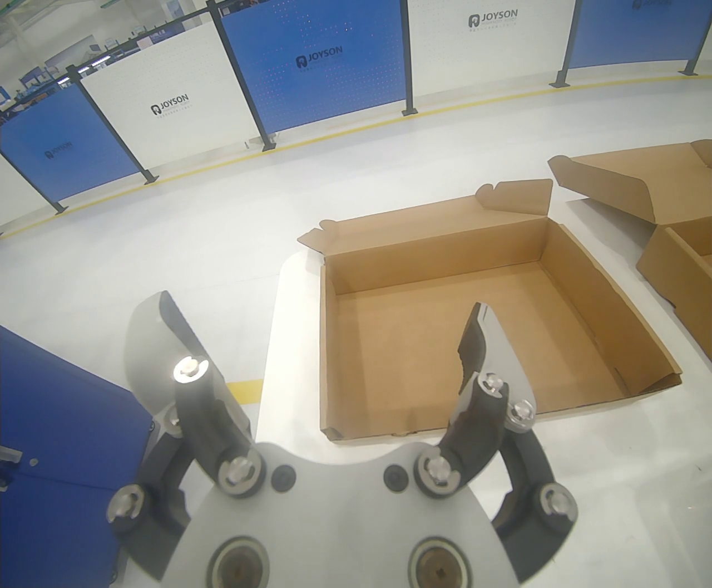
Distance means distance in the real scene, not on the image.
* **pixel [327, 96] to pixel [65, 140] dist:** 2.87 metres
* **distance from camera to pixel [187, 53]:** 2.15 metres
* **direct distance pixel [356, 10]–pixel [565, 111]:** 1.93 metres
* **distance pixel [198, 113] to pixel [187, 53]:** 0.51 metres
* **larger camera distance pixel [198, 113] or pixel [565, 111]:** pixel [198, 113]
